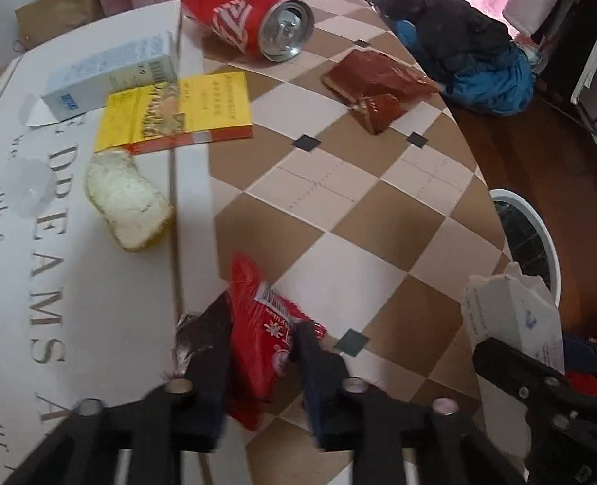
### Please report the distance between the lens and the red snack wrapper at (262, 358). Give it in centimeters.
Its depth is about 9.8 centimeters.

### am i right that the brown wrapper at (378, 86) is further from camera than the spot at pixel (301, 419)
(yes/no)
yes

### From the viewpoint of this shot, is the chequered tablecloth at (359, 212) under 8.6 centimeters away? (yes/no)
no

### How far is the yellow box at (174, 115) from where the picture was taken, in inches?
Depth: 6.3 inches.

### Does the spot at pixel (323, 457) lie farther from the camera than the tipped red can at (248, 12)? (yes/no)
no

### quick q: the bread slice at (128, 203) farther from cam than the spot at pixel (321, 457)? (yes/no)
yes

